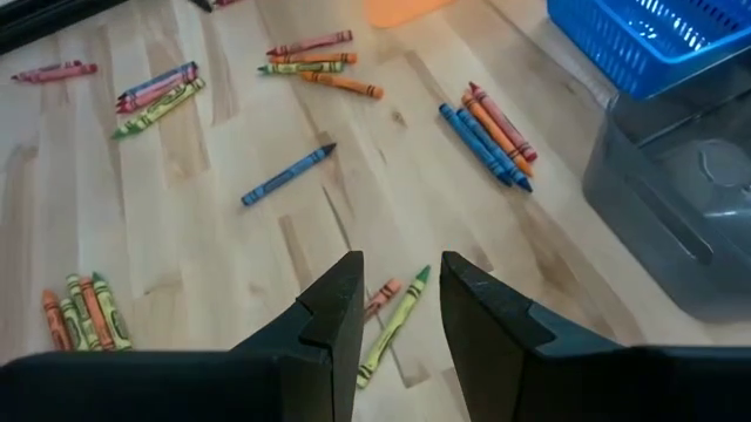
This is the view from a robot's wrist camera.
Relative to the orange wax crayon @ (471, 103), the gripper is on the left.
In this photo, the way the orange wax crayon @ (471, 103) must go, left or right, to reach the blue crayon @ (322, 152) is left.
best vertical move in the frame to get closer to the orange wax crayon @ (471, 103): up
